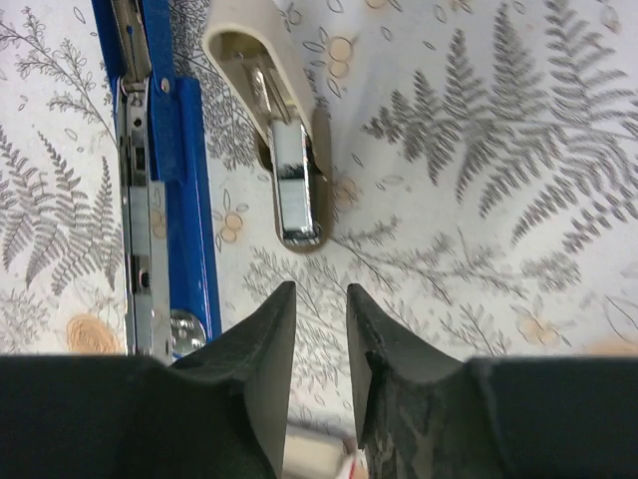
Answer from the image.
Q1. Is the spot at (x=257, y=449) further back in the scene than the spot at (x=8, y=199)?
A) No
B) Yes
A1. A

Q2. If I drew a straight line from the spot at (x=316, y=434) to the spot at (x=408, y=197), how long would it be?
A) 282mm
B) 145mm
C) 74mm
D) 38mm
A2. B

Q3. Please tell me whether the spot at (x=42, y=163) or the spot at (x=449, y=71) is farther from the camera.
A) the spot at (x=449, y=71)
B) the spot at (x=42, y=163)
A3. B

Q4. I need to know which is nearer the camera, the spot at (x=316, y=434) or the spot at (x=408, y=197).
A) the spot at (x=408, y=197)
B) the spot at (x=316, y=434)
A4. A

